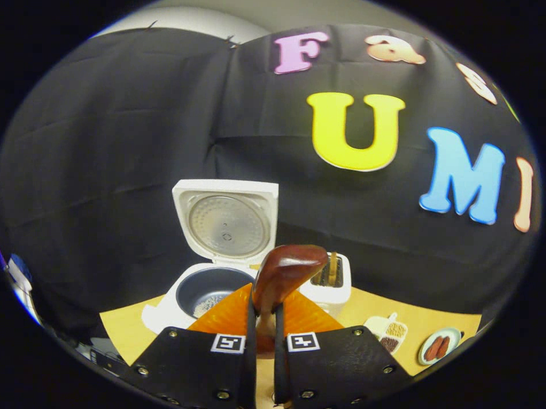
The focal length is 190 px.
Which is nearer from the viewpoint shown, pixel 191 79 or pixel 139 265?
pixel 191 79

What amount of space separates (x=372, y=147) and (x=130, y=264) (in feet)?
4.165

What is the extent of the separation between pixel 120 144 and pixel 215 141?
1.637 feet

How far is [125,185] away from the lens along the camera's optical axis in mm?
651

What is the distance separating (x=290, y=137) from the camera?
672mm

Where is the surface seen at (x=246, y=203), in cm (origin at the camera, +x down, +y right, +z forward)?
(-0.1, -5.6, 38.0)

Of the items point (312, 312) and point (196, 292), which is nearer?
point (312, 312)

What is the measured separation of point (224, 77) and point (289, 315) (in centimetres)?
115.3

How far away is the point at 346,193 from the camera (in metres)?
0.603

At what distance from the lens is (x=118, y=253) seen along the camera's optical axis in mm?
675

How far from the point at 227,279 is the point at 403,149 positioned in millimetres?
683

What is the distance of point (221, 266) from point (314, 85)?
0.778 metres

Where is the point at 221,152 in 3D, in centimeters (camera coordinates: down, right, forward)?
(-30.5, -25.9, 88.3)

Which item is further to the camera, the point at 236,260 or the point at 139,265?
the point at 139,265

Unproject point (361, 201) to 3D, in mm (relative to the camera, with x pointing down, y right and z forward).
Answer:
(-14, 303, 579)

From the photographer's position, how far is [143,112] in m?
0.593

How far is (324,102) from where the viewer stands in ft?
1.821

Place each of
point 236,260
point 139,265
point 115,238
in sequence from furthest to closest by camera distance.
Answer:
point 139,265
point 115,238
point 236,260

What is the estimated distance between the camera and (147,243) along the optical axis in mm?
808

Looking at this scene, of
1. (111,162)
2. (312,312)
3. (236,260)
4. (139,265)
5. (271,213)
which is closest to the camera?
(312,312)

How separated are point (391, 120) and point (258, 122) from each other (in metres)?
0.540

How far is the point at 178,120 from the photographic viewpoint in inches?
29.38

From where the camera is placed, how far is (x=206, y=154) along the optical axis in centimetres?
92.6
